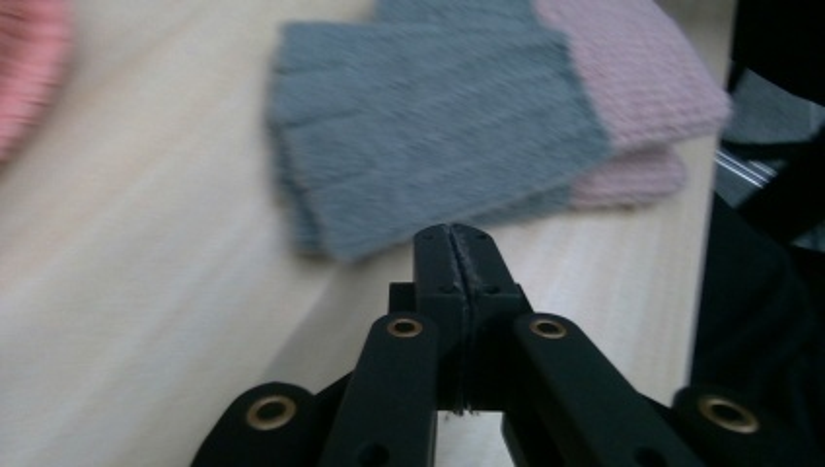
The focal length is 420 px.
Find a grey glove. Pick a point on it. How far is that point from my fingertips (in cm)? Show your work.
Where the fingertips would meet: pixel (448, 261), depth ≈ 11.4 cm
Grey glove: pixel (429, 146), depth ≈ 14.6 cm
Forward = object depth - fingertip depth = 14.6 - 11.4 = 3.2 cm
Right of the fingertips ≈ -0.4 cm
Down from the fingertips ≈ -3.8 cm
Distance = √(forward² + right² + down²) = √(3.2² + (-0.4)² + (-3.8)²) = 5.0 cm
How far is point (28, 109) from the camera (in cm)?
12.1
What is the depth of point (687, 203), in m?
0.183
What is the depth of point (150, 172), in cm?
13.3
